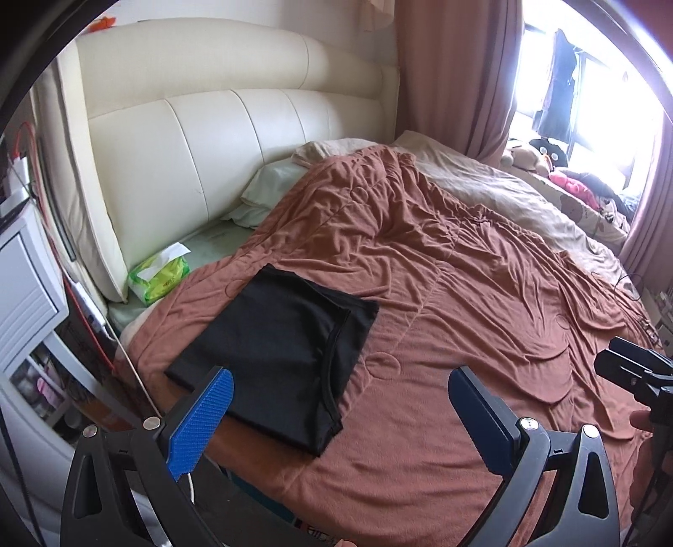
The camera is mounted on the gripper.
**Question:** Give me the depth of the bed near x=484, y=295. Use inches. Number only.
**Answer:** 21.5

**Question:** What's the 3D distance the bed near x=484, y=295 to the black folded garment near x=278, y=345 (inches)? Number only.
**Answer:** 18.6

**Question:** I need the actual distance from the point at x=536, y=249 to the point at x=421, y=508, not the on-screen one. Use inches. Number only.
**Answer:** 34.1

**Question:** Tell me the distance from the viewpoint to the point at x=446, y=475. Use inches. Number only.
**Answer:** 9.7

